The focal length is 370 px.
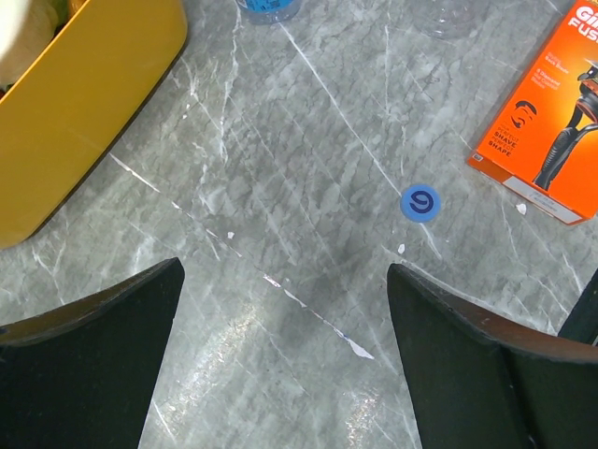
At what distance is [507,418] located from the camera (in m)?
0.068

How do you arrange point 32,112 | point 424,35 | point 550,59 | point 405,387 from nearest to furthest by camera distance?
1. point 32,112
2. point 405,387
3. point 550,59
4. point 424,35

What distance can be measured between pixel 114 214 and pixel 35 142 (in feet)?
0.283

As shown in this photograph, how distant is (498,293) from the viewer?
0.948 feet

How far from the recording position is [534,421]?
0.061 metres

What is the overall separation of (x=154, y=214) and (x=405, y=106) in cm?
24.3

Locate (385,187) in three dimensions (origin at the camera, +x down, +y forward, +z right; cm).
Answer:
(-3.4, 31.2, 7.5)

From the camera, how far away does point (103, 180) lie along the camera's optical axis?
1.073 feet

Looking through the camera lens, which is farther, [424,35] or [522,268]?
[424,35]

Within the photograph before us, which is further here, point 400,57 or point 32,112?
point 400,57

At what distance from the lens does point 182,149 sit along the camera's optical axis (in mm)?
330

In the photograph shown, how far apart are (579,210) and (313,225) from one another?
205 mm

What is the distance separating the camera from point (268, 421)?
27.7 centimetres

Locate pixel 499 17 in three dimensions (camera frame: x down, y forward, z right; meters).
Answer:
(-0.198, 0.343, 0.191)

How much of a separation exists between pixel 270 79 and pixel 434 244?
20.8 cm

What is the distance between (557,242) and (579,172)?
0.057m

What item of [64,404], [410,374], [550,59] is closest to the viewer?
[64,404]

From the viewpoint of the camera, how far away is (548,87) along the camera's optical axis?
30.0cm

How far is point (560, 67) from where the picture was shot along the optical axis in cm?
30.4

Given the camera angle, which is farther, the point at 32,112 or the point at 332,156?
the point at 332,156

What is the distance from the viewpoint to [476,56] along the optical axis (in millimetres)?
335

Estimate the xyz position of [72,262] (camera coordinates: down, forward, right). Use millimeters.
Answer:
(31, 312, -194)

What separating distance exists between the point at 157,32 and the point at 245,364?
278 millimetres
